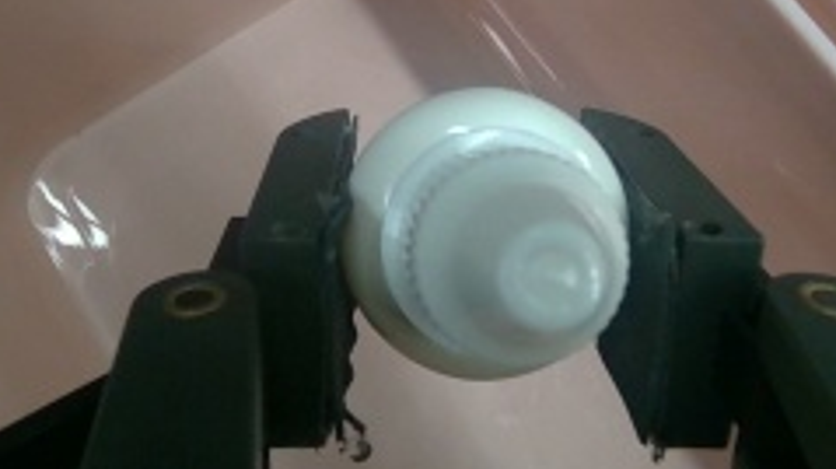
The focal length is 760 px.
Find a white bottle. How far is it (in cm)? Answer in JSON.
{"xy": [484, 236], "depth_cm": 7.4}
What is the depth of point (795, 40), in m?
0.124
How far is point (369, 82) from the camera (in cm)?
24.2
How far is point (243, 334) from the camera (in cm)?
6.5
